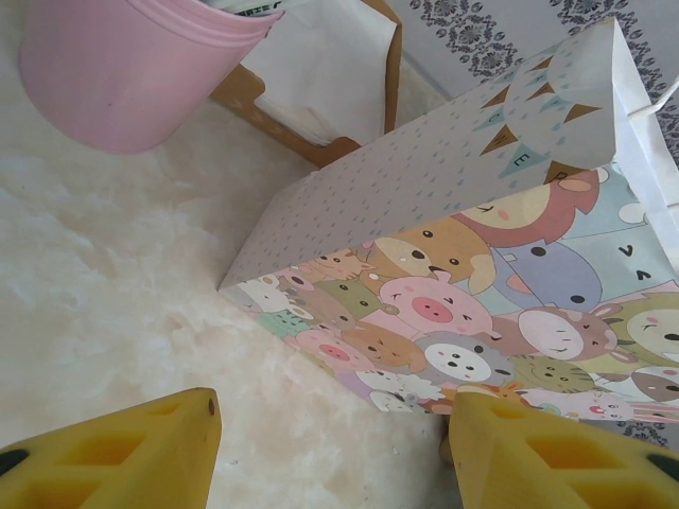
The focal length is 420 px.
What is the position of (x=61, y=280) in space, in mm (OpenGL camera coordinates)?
(-167, -14, -255)

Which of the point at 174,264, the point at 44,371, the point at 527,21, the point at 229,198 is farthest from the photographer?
the point at 527,21

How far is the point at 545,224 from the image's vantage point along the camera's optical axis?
0.514 ft

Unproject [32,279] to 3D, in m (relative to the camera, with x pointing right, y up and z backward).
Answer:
(-0.178, -0.013, -0.245)

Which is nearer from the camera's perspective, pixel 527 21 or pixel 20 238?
pixel 20 238

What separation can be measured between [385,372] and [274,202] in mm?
170

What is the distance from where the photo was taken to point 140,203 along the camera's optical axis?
0.30 m

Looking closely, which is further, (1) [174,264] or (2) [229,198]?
(2) [229,198]

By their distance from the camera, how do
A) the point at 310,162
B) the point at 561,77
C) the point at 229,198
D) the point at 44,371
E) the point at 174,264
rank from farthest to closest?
the point at 310,162 > the point at 229,198 > the point at 174,264 > the point at 44,371 > the point at 561,77

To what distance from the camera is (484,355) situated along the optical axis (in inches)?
10.15

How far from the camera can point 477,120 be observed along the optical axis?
207 mm

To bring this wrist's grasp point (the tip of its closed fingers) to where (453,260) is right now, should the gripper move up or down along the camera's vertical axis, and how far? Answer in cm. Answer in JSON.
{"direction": "up", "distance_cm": 3.3}

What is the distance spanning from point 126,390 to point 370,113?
33.1 centimetres

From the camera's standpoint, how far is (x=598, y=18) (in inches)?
21.58

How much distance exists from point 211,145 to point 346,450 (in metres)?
0.29

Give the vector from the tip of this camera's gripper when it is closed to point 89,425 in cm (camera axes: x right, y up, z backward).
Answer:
(-4.3, 0.5, 2.2)

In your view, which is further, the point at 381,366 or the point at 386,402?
the point at 386,402

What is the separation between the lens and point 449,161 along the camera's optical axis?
201 mm

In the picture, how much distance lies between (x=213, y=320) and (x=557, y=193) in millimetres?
250

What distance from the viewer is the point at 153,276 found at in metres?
0.29

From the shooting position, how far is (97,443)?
0.07 m

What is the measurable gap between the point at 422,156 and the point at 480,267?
0.07 metres

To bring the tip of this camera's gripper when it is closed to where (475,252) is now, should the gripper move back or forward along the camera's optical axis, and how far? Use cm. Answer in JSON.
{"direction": "forward", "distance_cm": 9.0}

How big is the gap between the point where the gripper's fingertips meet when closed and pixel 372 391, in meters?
0.30

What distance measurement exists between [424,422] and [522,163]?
14.39 inches

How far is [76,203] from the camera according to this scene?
0.886 feet

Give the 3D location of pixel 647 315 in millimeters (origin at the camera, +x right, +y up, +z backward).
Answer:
(135, -25, -177)
